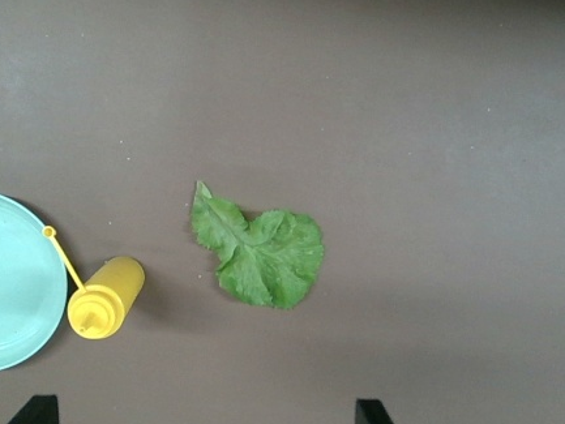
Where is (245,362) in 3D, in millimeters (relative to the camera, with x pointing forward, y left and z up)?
(577, 43, -173)

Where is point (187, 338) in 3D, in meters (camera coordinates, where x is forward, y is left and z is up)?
(0.566, 0.109, -0.145)

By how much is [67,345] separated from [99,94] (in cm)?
28.1

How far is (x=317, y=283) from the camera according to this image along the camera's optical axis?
0.58 m

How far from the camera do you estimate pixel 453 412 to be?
2.017ft

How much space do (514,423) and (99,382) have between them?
500 millimetres

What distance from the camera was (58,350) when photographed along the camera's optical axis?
1.797 ft

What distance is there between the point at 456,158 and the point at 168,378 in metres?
0.41

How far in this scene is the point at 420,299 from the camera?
23.52 inches

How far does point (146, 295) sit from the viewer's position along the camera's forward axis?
1.823 feet

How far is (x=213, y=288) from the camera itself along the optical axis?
22.25 inches

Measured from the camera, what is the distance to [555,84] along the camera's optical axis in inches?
23.42

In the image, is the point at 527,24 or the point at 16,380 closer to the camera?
the point at 16,380

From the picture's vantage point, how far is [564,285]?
0.62 metres

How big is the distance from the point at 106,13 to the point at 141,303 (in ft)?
1.03

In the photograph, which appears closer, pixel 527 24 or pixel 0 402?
pixel 0 402

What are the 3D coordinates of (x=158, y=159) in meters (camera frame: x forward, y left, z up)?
(0.545, 0.136, 0.057)

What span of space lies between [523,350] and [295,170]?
0.35 metres

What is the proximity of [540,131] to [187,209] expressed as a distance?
1.349 ft

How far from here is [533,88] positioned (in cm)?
59.2
